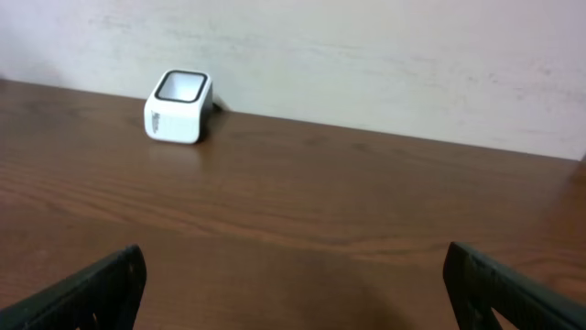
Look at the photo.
What's the camera depth reading for the spot at pixel (70, 155) in m?

0.422

Where along the depth axis is the spot at pixel (67, 137), counting from the camera in m?

0.462

Along the viewing direction, how far away is the spot at pixel (534, 259) in m?

0.344

How far apart, point to point, are the spot at pixel (247, 203) and the spot at pixel (67, 137) in m?

0.322

Estimate depth: the spot at pixel (242, 217). Give it in m.

0.353

